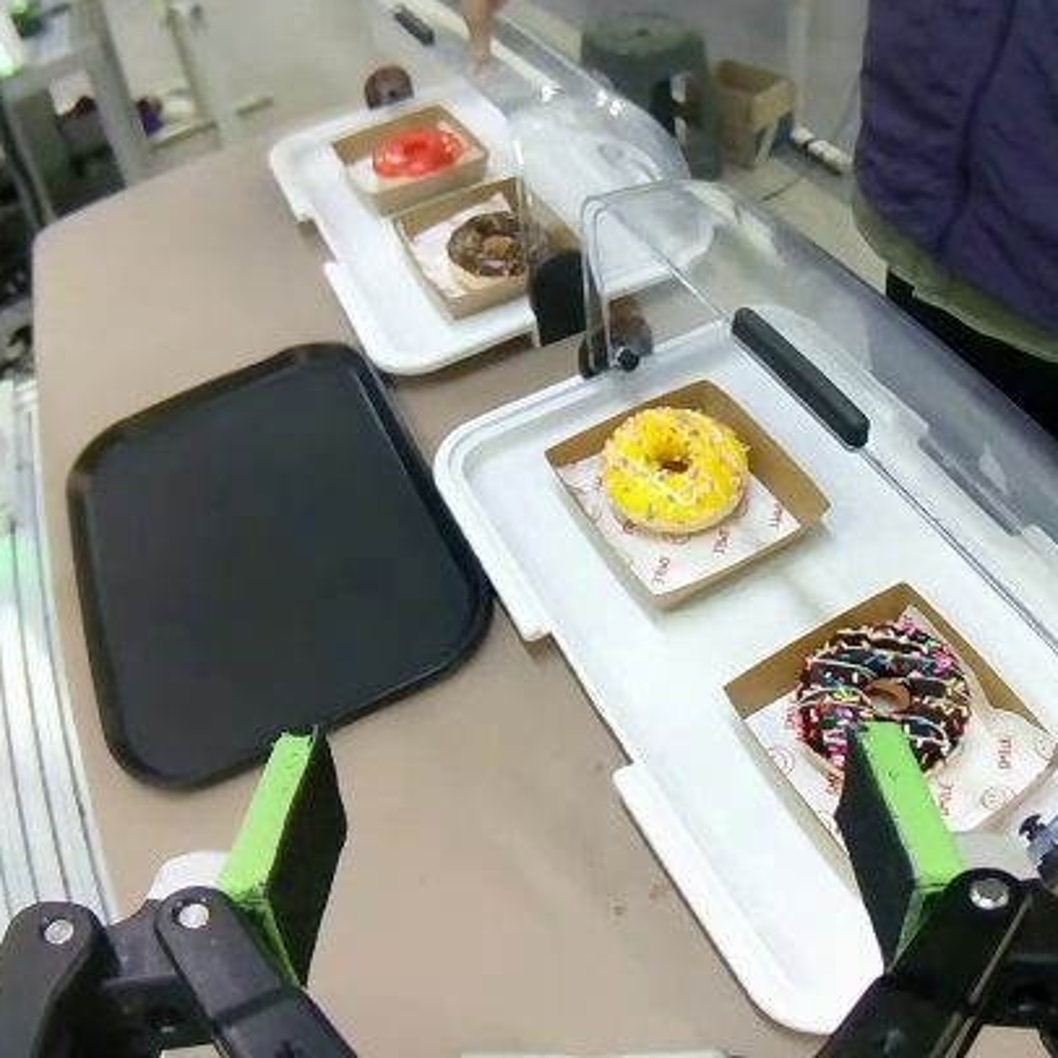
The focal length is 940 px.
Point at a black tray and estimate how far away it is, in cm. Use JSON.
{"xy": [280, 577], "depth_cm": 58.9}
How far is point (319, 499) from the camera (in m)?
0.63
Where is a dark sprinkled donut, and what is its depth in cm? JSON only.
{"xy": [889, 673], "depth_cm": 47.5}
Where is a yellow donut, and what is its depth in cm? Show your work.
Position in the image: (676, 470)
Edges: (603, 470), (746, 470)
Apparent span = 746 - 603 = 143 px
Physical span ~ 9.0 cm
Distance from the camera = focal length * physical span / apparent span = 940 * 9.0 / 143 = 59.2 cm
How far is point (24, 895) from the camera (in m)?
0.54
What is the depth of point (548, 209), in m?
0.68
